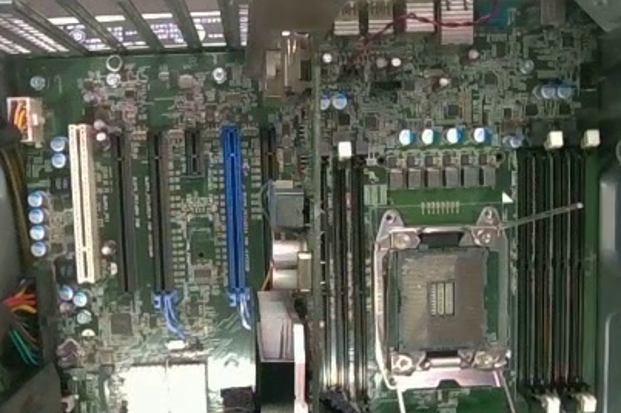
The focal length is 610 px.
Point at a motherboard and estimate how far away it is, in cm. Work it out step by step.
Position in the image: (406, 198)
Opposite edges: (45, 324), (595, 253)
Size in the image = √((595 − 45)² + (324 − 253)²) = 555 px
Actual size ≈ 31.1 cm
Distance = focal length × actual size ÷ size in the image = 610 × 31.1 ÷ 555 = 34.2 cm
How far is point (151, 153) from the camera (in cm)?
33.5
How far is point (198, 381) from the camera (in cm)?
34.3
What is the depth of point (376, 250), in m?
0.341
